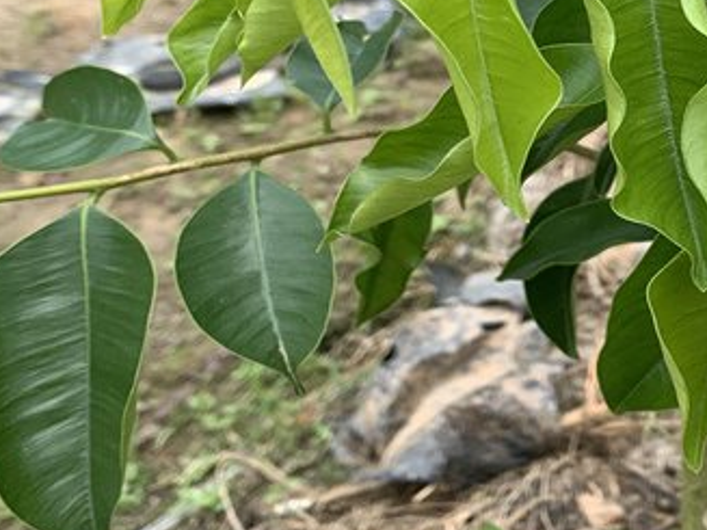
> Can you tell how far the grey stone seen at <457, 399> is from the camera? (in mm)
1078 millimeters.
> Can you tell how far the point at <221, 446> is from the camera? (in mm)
1132 millimeters.
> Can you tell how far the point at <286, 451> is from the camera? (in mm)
1123 millimeters.
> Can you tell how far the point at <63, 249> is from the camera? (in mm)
711 millimeters.
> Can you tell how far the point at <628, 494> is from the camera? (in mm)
1048 millimeters.
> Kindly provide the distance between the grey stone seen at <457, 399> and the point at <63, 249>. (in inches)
approx 15.7 inches
